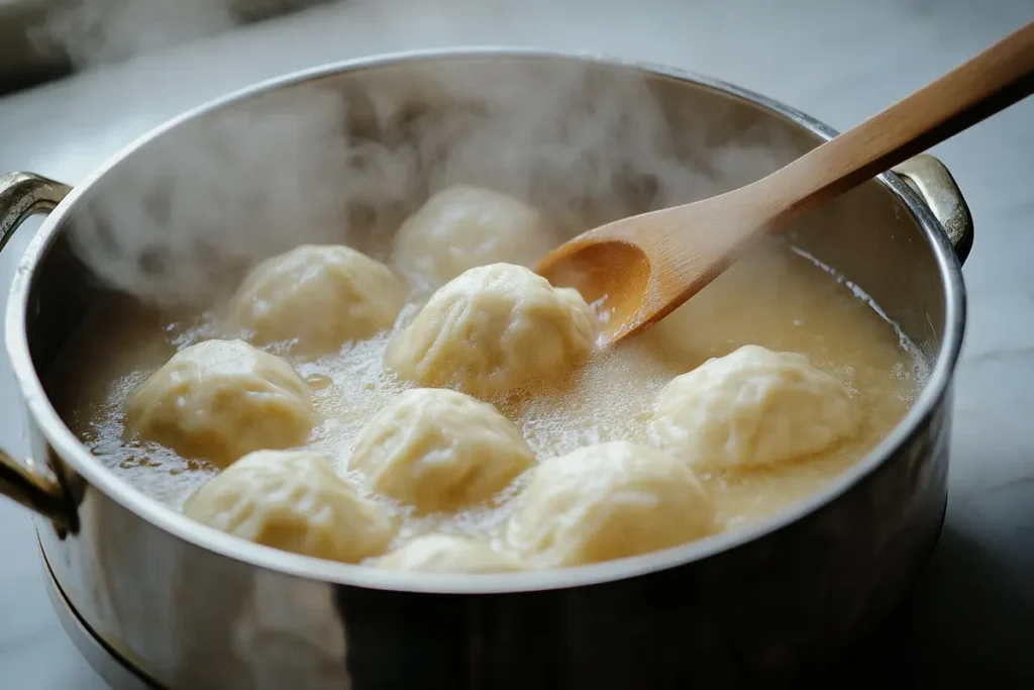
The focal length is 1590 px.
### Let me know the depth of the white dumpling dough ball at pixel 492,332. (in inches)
18.4 in.

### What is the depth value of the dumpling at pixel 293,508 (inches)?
15.7 in.

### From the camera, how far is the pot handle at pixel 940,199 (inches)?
17.8 in.

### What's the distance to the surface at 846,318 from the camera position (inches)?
20.1 in.

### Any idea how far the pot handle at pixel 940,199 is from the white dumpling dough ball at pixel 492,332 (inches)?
5.3 in.

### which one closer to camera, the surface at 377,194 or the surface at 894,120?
The surface at 894,120.

